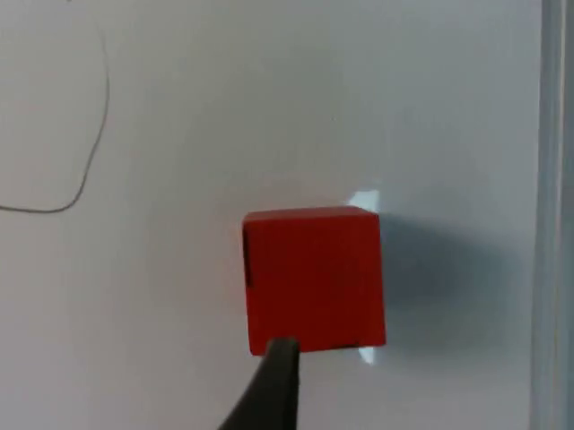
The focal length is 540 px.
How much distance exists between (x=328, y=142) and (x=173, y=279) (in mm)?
94

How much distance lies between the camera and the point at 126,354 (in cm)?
25.1

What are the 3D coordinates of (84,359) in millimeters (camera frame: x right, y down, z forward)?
(-92, 59, 251)

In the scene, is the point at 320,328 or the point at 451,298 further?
the point at 451,298

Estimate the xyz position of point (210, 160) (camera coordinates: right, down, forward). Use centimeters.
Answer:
(-3.4, -3.2, 24.7)

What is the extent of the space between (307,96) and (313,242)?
8.6cm

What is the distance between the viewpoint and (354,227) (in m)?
0.189

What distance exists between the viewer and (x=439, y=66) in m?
0.244

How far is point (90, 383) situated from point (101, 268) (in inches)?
2.10

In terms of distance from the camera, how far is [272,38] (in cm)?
24.5

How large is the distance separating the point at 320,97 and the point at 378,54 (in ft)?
0.103

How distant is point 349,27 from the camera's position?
0.244 meters

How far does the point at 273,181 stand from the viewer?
24.7cm

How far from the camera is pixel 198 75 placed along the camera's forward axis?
24.6cm

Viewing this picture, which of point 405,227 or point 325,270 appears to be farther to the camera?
point 405,227

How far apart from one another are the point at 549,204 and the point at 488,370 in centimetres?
7.9

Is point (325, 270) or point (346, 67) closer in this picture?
point (325, 270)

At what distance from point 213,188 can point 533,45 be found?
6.09 inches

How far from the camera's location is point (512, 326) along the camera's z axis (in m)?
0.247

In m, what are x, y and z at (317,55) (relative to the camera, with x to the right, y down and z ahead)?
(0.014, -0.079, 0.245)

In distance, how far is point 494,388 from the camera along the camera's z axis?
0.249m
